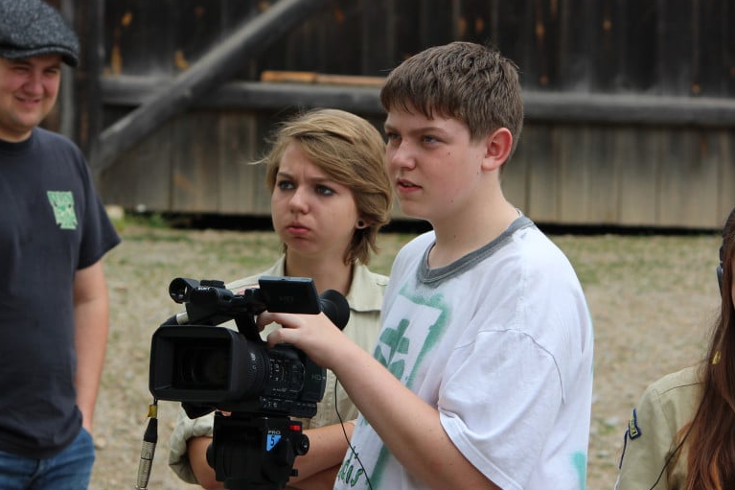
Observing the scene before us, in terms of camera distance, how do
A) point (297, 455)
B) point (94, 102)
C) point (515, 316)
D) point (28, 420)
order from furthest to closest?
point (94, 102), point (28, 420), point (297, 455), point (515, 316)

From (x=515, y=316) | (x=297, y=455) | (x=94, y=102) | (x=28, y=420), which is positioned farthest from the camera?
(x=94, y=102)

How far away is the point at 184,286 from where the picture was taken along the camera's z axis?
404 cm

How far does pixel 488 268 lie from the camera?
4.05 metres

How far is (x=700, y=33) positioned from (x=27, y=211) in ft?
42.3

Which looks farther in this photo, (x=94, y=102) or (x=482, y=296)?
(x=94, y=102)

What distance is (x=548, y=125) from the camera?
18.5 m

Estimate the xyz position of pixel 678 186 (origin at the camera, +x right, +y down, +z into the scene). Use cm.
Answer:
(244, -46, 1882)

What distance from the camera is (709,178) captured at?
62.0 ft

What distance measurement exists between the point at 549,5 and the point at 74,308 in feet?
38.3

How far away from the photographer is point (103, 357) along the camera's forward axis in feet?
22.8

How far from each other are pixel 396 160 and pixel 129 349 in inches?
321

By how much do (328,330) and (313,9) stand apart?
538 inches

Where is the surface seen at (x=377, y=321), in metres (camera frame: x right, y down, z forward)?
(0.02, 0.18, 5.47)

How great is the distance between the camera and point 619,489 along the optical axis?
4.46m

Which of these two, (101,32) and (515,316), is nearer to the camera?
(515,316)

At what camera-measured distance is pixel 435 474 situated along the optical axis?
12.7 ft

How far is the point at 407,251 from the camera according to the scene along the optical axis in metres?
4.68

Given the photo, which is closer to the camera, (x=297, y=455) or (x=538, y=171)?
(x=297, y=455)

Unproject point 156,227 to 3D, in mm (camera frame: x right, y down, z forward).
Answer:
(-1537, -126, 17448)

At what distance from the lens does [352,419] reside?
5237 millimetres

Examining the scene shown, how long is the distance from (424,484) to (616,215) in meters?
14.8

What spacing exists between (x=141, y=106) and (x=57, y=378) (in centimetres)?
1083
